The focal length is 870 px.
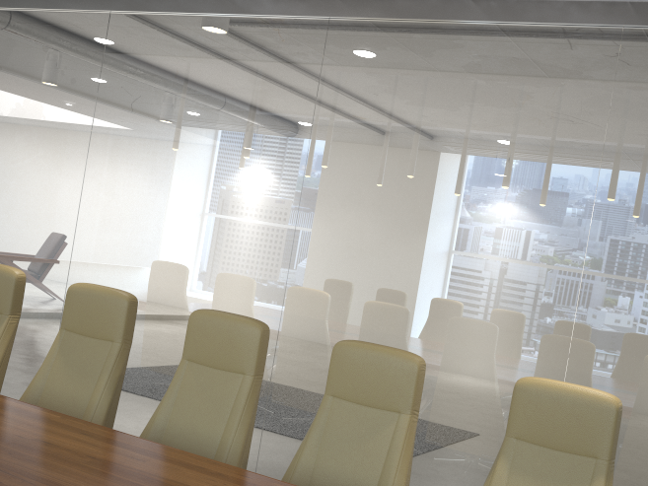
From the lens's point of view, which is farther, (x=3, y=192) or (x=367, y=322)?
(x=3, y=192)

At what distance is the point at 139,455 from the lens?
130 inches

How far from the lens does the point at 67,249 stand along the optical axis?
7.06 metres

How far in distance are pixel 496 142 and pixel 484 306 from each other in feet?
3.34

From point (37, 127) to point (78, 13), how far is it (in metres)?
0.98

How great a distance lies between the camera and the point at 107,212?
22.6ft

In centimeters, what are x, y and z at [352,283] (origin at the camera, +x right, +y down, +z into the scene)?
(19, 27, 579)

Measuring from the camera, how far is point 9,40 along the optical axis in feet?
24.9

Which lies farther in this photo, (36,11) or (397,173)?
(36,11)

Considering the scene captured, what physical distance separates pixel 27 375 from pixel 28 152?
1817 mm

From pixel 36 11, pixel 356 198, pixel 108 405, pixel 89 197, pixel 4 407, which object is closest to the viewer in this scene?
pixel 4 407

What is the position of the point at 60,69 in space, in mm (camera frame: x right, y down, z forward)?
(-2123, -1401, 7262)

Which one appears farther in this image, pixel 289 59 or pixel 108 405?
pixel 289 59

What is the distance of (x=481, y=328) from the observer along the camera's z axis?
5327 mm

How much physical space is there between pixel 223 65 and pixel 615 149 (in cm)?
292

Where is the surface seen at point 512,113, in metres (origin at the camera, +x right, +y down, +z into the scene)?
(1.16, -0.80, 5.35)

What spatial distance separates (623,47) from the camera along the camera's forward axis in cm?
505

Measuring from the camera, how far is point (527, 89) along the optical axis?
5.32 m

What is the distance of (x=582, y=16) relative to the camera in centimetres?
516

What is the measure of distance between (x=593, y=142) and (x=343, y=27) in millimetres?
1921

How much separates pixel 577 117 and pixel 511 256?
92cm

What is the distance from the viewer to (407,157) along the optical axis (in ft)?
18.6

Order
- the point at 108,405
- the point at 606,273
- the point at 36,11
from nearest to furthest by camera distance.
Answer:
1. the point at 108,405
2. the point at 606,273
3. the point at 36,11
